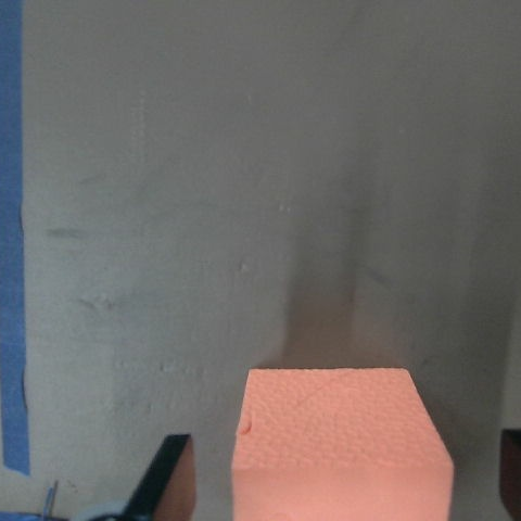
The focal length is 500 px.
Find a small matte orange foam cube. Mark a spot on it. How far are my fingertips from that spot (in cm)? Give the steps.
Where the fingertips would meet: pixel (343, 443), depth ≈ 16.0 cm
Small matte orange foam cube: pixel (339, 444), depth ≈ 14.1 cm
Ahead = object depth - fingertip depth = 14.1 - 16.0 = -1.9 cm
Right of the fingertips ≈ -0.3 cm
Down from the fingertips ≈ -0.7 cm
Distance = √(ahead² + right² + down²) = √((-1.9)² + (-0.3)² + (-0.7)²) = 2.0 cm
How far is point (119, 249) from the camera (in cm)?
17.8
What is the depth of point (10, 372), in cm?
18.7
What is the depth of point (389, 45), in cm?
16.4
